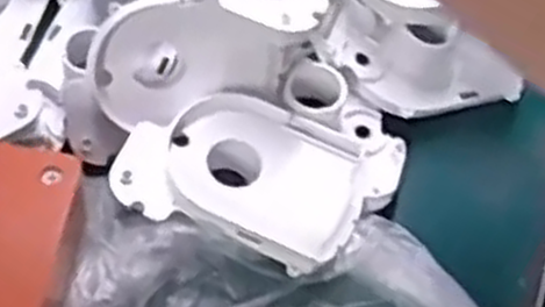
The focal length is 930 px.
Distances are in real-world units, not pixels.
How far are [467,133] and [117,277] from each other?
180mm

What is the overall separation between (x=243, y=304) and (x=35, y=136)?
0.12m

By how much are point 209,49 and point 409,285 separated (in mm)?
136

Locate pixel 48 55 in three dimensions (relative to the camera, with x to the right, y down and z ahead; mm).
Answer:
(-110, -48, 447)

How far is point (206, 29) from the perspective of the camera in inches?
16.85

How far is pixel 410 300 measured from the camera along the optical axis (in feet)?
1.30

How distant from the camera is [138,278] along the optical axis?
0.37 meters

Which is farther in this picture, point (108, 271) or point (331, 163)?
point (331, 163)

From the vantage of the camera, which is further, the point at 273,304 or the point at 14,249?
the point at 273,304

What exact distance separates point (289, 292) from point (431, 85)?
0.12 metres

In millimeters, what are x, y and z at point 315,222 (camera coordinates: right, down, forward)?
(17, 29, 402)

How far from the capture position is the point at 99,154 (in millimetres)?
421

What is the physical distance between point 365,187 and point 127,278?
11.8cm

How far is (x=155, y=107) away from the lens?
42.3cm

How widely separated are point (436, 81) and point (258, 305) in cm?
13.7

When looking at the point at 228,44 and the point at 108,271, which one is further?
the point at 228,44

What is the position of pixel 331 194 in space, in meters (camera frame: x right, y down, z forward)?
(0.025, 0.018, 0.415)

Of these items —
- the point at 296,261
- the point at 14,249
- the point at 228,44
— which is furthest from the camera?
the point at 228,44

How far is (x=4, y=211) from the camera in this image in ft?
1.11

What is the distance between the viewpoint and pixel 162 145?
40.0cm

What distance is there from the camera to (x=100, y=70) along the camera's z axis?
1.346 ft

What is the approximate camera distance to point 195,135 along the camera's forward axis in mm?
414

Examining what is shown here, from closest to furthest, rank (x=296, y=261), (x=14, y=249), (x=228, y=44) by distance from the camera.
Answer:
(x=14, y=249), (x=296, y=261), (x=228, y=44)
